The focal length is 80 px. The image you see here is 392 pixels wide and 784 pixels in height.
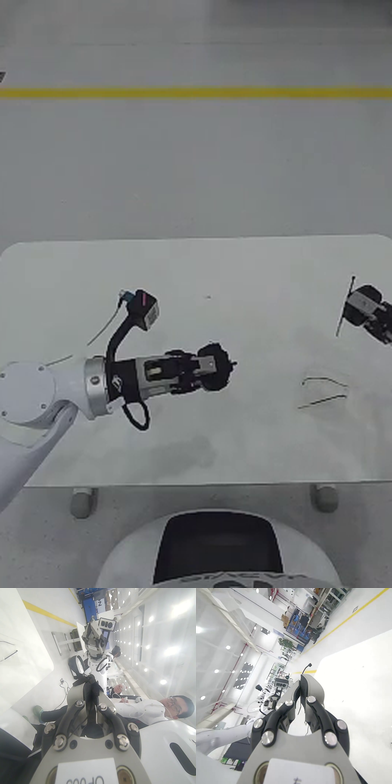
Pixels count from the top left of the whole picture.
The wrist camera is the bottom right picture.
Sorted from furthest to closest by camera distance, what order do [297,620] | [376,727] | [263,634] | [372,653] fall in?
[263,634] > [297,620] > [372,653] > [376,727]

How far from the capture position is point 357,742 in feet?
1.04

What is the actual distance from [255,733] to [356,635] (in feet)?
7.01

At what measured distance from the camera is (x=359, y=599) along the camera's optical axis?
68.98 inches

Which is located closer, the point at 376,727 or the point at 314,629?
the point at 376,727

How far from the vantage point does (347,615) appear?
2.02m

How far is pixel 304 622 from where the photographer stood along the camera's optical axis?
157.91 inches

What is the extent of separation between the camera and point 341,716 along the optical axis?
0.42m

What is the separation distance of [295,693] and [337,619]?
3.53 meters

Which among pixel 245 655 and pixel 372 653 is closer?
pixel 372 653

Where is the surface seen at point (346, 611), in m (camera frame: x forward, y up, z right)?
(2.143, 2.192, 1.530)

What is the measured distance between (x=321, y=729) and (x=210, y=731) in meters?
0.70

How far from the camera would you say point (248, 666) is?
294.71 inches

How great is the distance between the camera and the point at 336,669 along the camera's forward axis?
22.95 inches

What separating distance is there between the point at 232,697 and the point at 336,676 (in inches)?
354.75

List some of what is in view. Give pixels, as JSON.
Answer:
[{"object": "tie", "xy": [306, 667]}]

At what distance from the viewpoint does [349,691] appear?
1.373 feet

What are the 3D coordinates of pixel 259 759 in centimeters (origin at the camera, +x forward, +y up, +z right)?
(5.8, -4.6, -2.1)
